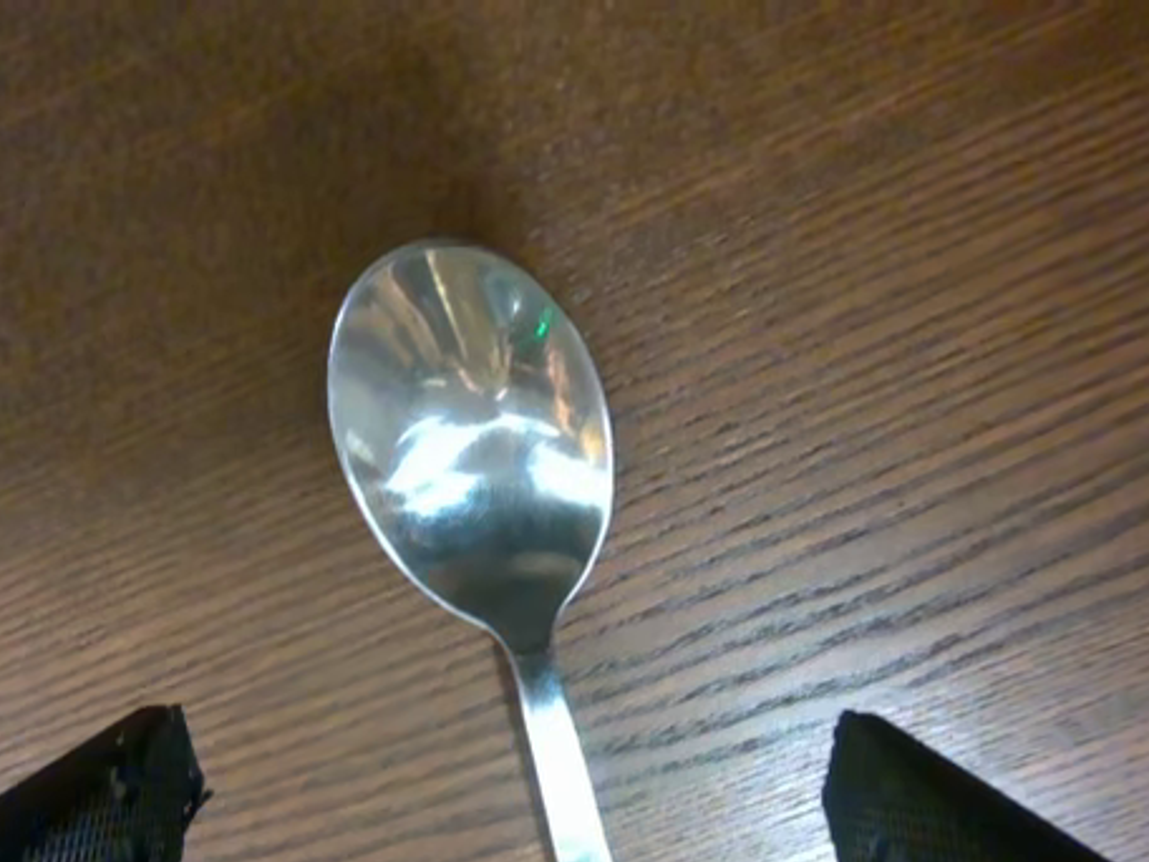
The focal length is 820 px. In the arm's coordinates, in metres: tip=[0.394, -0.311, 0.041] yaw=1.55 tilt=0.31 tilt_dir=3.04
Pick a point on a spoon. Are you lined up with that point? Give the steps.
Spoon: at (467, 432)
Where the gripper would land: (494, 623)
Gap right in the picture ≈ -0.005 m
Gap up in the picture ≈ 0.033 m
Picture right, in the arm's axes = (cos(yaw), sin(yaw)) = (cos(1.55), sin(1.55)) = (0.021, 1.000)
Picture up, in the arm's axes = (-sin(yaw), cos(yaw)) = (-1.000, 0.021)
Move = gap right × picture right + gap up × picture up = -0.005 × (0.021, 1.000) + 0.033 × (-1.000, 0.021) = (-0.033, -0.004) m
New position = tip + move = (0.394, -0.311) + (-0.033, -0.004) = (0.361, -0.315) m
Length of the move = √((-0.033)² + (-0.004)²) = 0.033 m
Lined up (within 0.02 m)? 0.033 ≥ 0.02, so no
